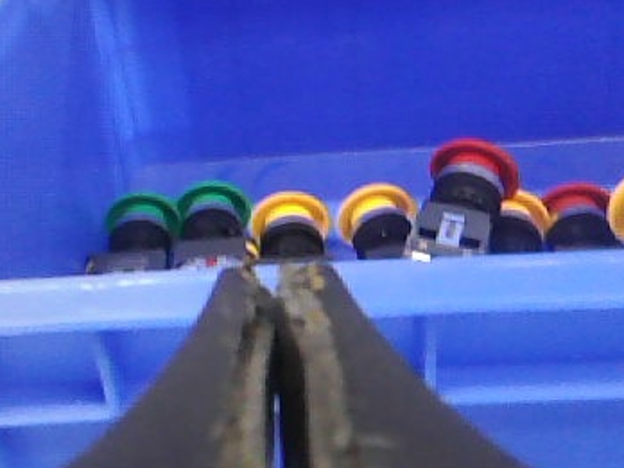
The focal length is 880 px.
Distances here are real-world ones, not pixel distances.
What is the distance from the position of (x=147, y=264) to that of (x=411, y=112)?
0.183 meters

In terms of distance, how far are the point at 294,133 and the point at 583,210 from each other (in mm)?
166

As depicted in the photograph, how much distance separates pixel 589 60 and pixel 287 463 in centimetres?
41.5

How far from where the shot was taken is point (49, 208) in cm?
35.6

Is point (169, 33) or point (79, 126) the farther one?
point (169, 33)

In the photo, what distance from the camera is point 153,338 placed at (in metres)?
0.179

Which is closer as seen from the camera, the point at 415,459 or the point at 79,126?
the point at 415,459

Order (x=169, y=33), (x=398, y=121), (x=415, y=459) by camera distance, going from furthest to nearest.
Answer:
1. (x=398, y=121)
2. (x=169, y=33)
3. (x=415, y=459)

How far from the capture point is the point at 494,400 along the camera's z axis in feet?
0.616

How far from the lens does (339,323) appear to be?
103mm

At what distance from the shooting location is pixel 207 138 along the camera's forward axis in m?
0.498

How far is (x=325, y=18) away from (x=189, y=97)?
0.290ft

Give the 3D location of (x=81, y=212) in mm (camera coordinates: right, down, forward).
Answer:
(-104, -10, 397)

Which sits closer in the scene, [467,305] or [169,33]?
[467,305]

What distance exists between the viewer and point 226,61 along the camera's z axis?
469 millimetres

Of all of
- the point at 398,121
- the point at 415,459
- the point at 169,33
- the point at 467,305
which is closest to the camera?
the point at 415,459

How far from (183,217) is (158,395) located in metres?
0.344

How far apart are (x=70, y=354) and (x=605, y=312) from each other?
10.6 cm

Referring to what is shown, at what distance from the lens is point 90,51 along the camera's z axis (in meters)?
0.425

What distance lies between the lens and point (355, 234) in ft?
1.353

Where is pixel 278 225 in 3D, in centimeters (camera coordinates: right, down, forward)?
(-1.5, -0.4, 40.7)

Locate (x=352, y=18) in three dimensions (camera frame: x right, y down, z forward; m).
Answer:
(0.021, -0.113, 0.456)

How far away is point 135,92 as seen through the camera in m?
0.476
